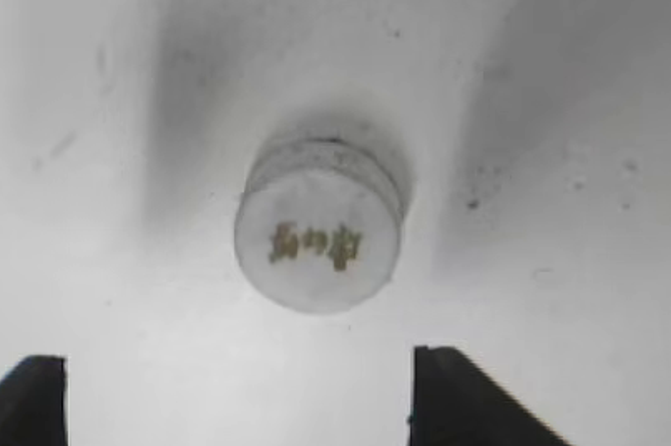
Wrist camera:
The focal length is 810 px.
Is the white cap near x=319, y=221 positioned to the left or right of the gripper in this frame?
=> It's right for the white cap near x=319, y=221.
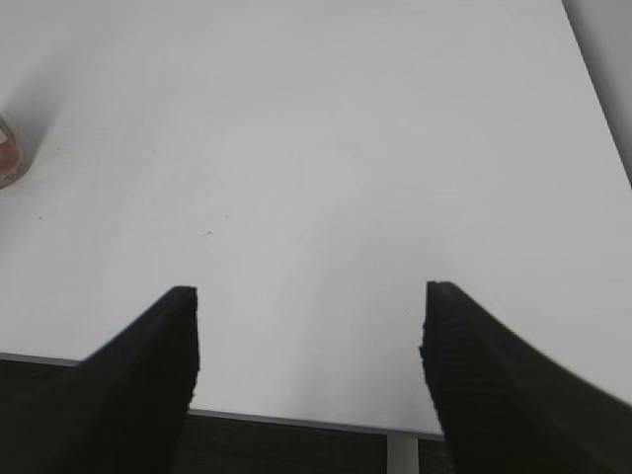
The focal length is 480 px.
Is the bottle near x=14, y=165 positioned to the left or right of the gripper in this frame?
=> It's left for the bottle near x=14, y=165.
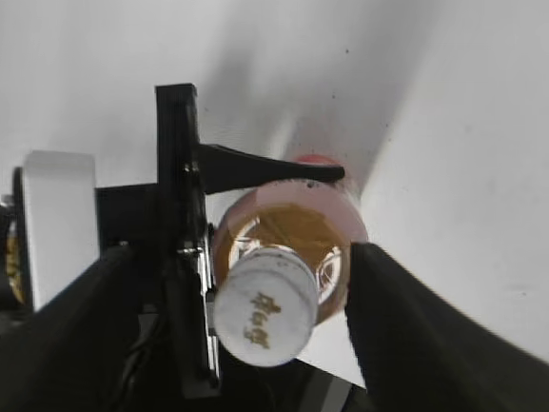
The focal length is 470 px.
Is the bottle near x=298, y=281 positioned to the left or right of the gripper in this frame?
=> It's right for the bottle near x=298, y=281.
